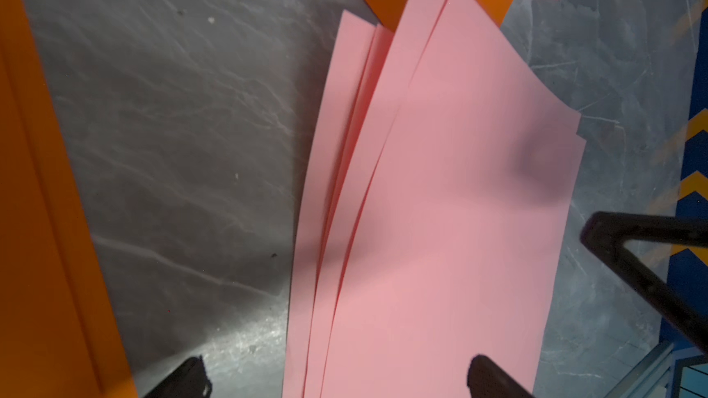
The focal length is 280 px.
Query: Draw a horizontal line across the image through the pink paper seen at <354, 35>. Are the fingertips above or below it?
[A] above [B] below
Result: [B] below
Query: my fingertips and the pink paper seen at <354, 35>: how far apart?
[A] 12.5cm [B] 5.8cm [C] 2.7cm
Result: [A] 12.5cm
